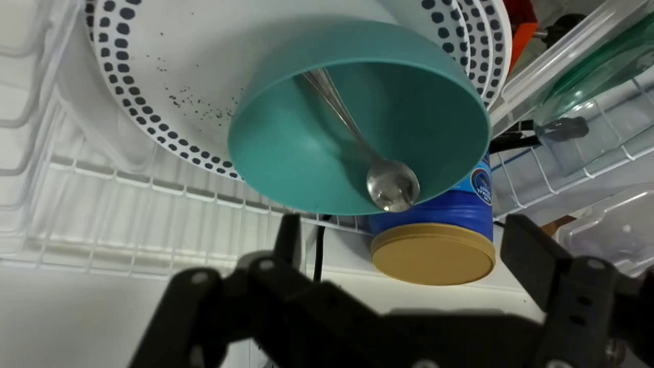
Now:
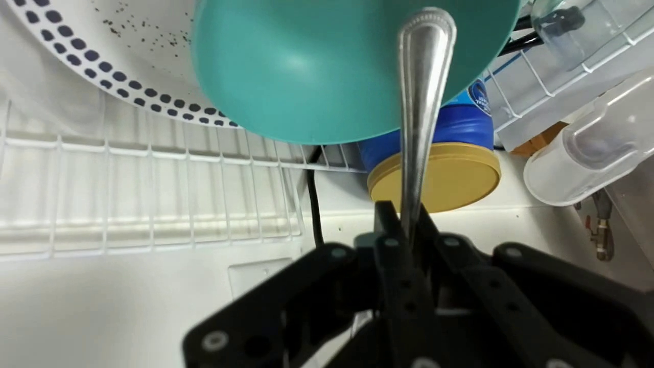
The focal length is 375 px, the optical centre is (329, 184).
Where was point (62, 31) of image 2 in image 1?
[137, 100]
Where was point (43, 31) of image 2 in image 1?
[124, 100]
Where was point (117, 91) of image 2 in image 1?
[169, 145]
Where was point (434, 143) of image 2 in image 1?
[433, 222]
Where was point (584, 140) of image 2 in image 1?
[579, 241]
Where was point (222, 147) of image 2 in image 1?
[246, 196]
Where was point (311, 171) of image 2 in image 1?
[322, 228]
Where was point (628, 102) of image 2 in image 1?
[623, 212]
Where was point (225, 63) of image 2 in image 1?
[253, 142]
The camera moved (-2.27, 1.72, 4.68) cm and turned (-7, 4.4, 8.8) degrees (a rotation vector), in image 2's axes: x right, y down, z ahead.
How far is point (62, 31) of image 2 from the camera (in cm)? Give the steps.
Same point in image 1: (137, 100)
Lens distortion: small
Corrected for the turn = (137, 100) rotated by (7, -4.4, -8.8) degrees = (77, 81)
Disparity in y = 81 − 31 = 50 px
Pixels from centre = 81 − 184 = -103 px
Depth = (focal length × move down − pixels from centre × move ahead) / disparity = (375 × 1.72 − (-103) × 4.68) / 50 = (645 − (-482.04)) / 50 = 1127.04 / 50 = 22.5 cm
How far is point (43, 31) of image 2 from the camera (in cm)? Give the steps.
Same point in image 1: (124, 100)
Lens distortion: small
Corrected for the turn = (124, 100) rotated by (7, -4.4, -8.8) degrees = (62, 83)
Disparity in y = 83 − 31 = 52 px
Pixels from centre = 83 − 184 = -101 px
Depth = (focal length × move down − pixels from centre × move ahead) / disparity = (375 × 1.72 − (-101) × 4.68) / 52 = (645 − (-472.68)) / 52 = 1117.68 / 52 = 21.5 cm
